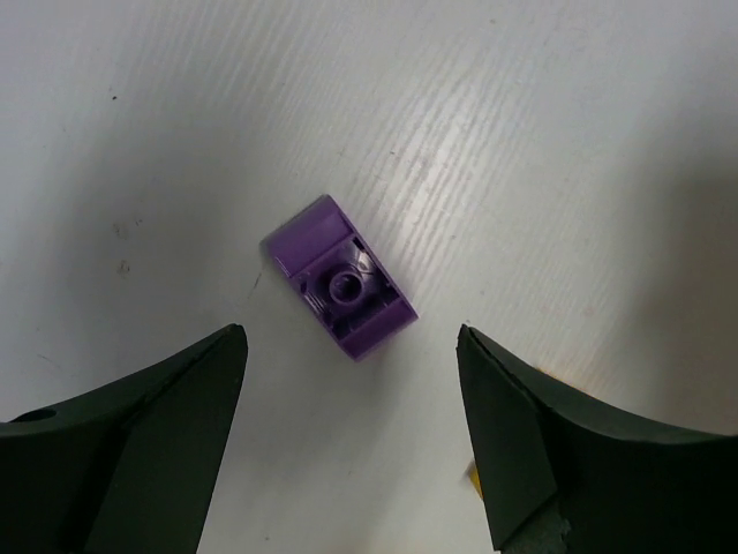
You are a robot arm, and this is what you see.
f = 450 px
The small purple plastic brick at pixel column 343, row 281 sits 171 millimetres from the camera.
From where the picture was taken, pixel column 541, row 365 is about 210 millimetres away.
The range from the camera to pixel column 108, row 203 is 173 millimetres.
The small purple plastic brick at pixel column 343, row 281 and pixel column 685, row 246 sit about 161 millimetres from each other.
